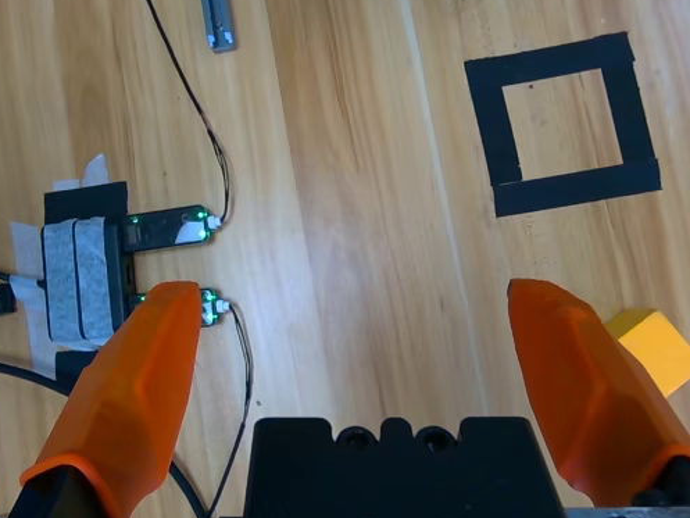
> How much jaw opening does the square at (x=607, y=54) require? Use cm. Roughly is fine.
roughly 10 cm
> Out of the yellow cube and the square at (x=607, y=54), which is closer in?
the yellow cube
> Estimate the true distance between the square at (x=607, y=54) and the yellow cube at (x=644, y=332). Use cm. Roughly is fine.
roughly 18 cm
